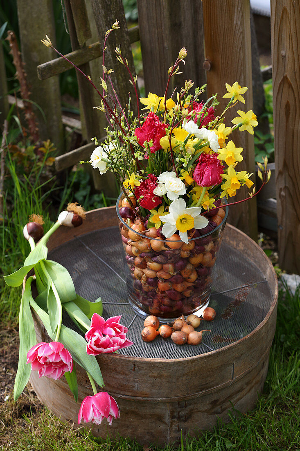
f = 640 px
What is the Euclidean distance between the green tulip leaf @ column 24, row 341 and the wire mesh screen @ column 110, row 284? ~24.3 centimetres
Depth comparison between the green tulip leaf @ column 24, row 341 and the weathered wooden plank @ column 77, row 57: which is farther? The weathered wooden plank
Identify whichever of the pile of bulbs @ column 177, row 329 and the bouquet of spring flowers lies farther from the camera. The pile of bulbs
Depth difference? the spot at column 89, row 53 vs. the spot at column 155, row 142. ~47.3 centimetres
